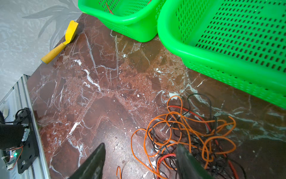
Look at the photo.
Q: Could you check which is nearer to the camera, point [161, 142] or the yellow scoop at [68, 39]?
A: Point [161, 142].
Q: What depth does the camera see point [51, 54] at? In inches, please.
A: About 15.8 in.
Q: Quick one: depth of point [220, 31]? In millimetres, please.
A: About 205 mm.
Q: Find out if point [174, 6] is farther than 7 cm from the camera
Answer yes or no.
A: Yes.
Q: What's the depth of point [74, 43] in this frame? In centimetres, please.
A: About 41.0 cm.
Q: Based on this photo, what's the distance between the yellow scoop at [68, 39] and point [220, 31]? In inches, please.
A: About 20.2 in.
